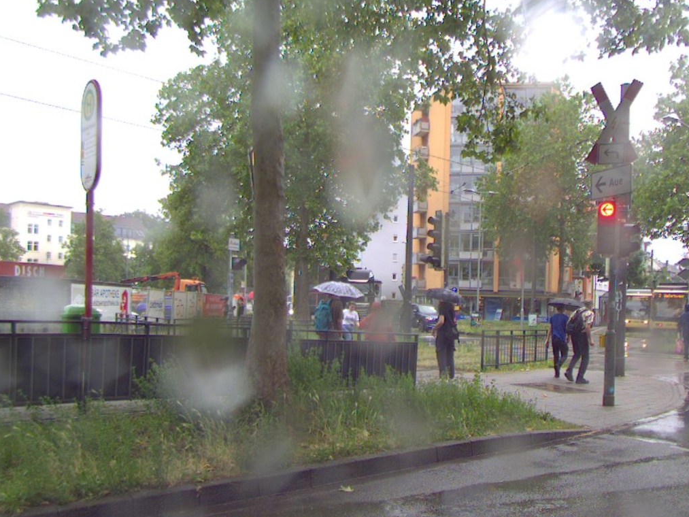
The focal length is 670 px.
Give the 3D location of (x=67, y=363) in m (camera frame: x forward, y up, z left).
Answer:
(7.18, -1.09, 2.98)

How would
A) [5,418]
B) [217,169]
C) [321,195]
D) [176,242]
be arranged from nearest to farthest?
[5,418] → [217,169] → [321,195] → [176,242]

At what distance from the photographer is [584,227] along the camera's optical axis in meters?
10.8

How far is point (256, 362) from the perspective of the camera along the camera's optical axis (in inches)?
273

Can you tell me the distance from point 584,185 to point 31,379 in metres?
8.48

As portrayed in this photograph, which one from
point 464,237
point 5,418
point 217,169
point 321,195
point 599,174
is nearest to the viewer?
point 5,418

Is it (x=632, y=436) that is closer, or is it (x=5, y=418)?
(x=5, y=418)

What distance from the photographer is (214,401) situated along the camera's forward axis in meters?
7.14

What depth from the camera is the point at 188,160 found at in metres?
27.2

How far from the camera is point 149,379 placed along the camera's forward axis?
20.6ft

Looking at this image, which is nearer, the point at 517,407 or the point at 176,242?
the point at 517,407

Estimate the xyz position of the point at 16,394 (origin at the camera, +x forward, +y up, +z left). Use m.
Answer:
(6.83, -1.35, 3.36)

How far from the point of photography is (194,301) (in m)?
37.6

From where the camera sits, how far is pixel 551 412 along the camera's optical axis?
8.82 metres

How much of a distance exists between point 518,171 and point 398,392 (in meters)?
44.1

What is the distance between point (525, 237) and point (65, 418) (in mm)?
52222

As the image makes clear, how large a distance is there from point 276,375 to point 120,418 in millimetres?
1682

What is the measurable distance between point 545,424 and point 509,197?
4566 centimetres

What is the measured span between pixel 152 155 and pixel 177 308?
9347mm

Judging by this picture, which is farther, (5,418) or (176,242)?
(176,242)

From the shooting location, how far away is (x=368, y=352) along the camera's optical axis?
10.4 meters

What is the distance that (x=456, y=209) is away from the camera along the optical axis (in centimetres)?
6752

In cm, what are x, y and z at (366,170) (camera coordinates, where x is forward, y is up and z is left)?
(3112, 387, -105)
